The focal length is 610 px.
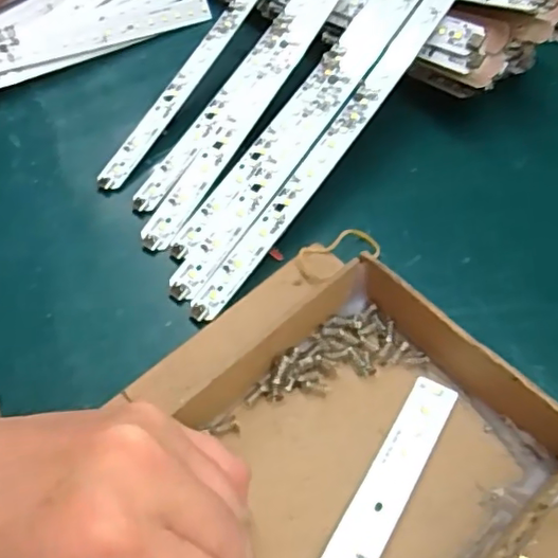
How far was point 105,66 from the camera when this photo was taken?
1.308 feet

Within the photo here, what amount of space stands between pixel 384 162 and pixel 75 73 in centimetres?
21.3

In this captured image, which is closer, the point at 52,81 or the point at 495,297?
the point at 495,297

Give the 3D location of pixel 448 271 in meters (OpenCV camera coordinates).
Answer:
(0.083, -0.004, 0.305)

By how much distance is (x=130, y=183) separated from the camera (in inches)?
13.41

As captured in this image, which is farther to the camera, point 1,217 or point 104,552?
point 1,217

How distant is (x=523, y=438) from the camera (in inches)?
9.88

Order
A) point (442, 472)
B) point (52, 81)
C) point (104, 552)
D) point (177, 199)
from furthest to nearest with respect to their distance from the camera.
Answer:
1. point (52, 81)
2. point (177, 199)
3. point (442, 472)
4. point (104, 552)

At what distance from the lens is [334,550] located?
0.234m

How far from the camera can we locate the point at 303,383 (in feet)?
0.880

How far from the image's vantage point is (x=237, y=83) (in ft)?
1.154

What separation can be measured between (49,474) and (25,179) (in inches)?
8.95

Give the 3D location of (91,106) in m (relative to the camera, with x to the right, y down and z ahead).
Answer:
(-0.120, -0.110, 0.379)

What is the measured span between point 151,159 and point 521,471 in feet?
0.793

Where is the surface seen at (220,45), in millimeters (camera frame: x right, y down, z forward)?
(-36, -146, 370)

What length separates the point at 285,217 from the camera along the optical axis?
30.4 cm

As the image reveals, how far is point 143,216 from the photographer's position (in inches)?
12.92

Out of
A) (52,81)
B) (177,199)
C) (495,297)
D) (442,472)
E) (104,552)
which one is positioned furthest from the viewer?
(52,81)

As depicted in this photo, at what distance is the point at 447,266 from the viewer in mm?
307

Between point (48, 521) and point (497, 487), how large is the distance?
0.169 meters

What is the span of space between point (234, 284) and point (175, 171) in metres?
0.082

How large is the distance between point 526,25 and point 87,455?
1.002 ft
